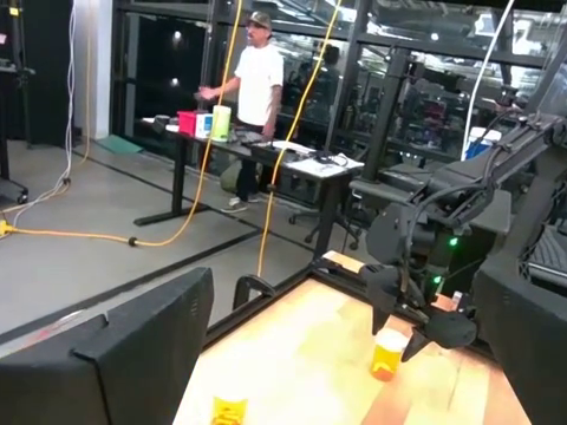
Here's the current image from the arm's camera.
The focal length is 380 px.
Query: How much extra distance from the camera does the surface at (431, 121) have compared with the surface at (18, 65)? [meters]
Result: That's about 0.6 m.
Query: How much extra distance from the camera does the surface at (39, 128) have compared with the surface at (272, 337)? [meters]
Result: That's about 3.4 m.
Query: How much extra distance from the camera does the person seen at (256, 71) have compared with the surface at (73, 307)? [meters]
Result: That's about 1.1 m.
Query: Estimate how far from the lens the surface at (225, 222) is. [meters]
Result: Approximately 3.4 m.
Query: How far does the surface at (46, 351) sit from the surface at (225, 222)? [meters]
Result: Approximately 3.4 m.
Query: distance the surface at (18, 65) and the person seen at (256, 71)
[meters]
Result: They're about 1.7 m apart.
